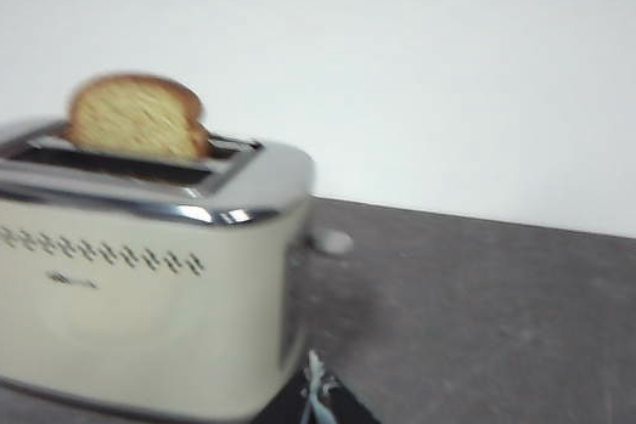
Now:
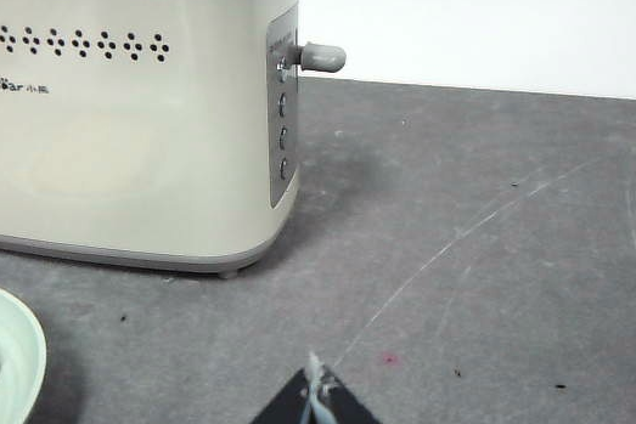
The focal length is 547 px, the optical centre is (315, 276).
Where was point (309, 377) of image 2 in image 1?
on the gripper
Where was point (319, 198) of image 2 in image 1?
[323, 341]
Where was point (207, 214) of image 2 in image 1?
[222, 384]
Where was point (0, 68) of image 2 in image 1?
[59, 267]
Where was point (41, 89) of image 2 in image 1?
[91, 284]
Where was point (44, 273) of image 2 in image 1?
[70, 420]
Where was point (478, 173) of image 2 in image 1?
[469, 318]
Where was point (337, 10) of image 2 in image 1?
[349, 144]
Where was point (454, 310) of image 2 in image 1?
out of view
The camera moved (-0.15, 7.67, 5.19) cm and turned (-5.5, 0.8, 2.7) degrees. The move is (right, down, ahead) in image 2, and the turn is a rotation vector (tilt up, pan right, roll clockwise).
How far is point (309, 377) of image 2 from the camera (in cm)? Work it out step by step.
Match in image 1: it moves with the camera, so can't triangulate
Estimated depth ≈ 12.8 cm
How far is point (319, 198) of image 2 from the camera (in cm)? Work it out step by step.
Match in image 1: (323, 341)
Lens distortion: small
With the camera's turn undone = (323, 341) rotated by (5.5, -0.8, -2.7) degrees = (317, 288)
Disparity in y = 288 − 198 = 90 px
Pixels from centre = 288 − 276 = 12 px
Depth = (focal length × move down − pixels from centre × move ahead) ÷ disparity = (547 × 7.67 − 12 × 5.19) ÷ 90 = (4195.49 − 62.28) ÷ 90 = 4133.21 ÷ 90 = 45.9 cm
